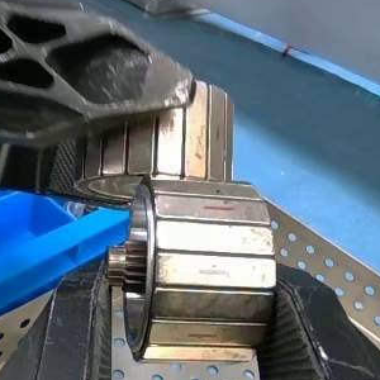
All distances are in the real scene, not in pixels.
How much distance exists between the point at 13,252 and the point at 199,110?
14.9cm

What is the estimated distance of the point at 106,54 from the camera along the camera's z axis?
3.60 inches

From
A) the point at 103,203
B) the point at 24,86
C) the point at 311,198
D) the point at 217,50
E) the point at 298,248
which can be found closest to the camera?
the point at 24,86

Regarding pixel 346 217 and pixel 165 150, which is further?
pixel 346 217

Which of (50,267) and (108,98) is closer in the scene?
(108,98)

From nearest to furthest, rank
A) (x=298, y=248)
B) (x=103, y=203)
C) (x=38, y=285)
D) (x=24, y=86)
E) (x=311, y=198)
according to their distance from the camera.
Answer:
(x=24, y=86)
(x=103, y=203)
(x=38, y=285)
(x=298, y=248)
(x=311, y=198)

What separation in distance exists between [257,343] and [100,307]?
1.13 inches

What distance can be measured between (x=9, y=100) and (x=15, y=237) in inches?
8.87

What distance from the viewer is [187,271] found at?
8.1cm

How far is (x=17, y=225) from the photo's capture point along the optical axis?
0.953 ft

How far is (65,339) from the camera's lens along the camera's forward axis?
68mm

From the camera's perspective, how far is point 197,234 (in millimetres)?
85

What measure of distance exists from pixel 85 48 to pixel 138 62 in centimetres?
1.1

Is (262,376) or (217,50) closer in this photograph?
(262,376)

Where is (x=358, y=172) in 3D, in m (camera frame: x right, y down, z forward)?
(0.156, -0.015, 0.499)

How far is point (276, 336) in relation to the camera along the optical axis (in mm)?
82

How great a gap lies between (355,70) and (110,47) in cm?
67.9

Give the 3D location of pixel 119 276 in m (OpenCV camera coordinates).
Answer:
(-0.013, 0.016, 0.090)

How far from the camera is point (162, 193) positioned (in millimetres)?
89

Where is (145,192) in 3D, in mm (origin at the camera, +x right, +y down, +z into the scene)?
(-8, 0, 90)

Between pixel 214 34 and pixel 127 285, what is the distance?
71.2cm

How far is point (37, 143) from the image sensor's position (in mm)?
89

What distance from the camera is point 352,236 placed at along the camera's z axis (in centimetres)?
40.2
